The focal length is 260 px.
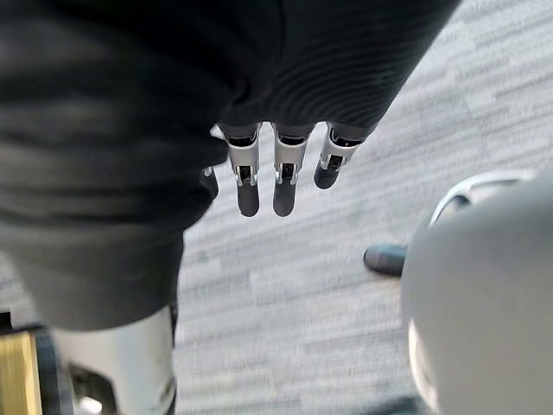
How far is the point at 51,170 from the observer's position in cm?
4.3

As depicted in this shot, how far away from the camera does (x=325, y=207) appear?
0.569m

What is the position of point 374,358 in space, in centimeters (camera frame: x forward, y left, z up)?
(49.8, -20.1, -26.7)

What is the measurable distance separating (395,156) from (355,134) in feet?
1.624

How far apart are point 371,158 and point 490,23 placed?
35.2 cm

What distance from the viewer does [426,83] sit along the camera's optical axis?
1.759ft

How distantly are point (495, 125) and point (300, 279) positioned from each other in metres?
0.477

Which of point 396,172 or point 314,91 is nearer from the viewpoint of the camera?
point 314,91

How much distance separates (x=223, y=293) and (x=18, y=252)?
0.606 meters

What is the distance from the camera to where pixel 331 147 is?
0.131 metres

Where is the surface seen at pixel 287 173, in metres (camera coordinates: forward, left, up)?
(0.149, -0.010, 0.026)

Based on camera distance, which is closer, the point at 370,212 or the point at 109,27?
the point at 109,27

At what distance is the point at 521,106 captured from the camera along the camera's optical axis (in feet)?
1.551

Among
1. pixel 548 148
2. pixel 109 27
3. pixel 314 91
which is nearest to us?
pixel 109 27

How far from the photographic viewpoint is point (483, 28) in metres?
0.513

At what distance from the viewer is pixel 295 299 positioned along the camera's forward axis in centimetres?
56.4

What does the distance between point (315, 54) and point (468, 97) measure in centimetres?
62.5

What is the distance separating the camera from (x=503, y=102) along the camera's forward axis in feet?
1.588

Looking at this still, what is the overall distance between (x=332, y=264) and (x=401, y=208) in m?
0.176

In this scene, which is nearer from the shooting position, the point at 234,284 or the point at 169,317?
the point at 169,317

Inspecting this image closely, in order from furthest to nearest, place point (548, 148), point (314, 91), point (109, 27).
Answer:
1. point (548, 148)
2. point (314, 91)
3. point (109, 27)

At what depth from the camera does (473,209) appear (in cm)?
16.6

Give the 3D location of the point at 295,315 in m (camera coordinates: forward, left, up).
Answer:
(0.559, -0.058, -0.207)
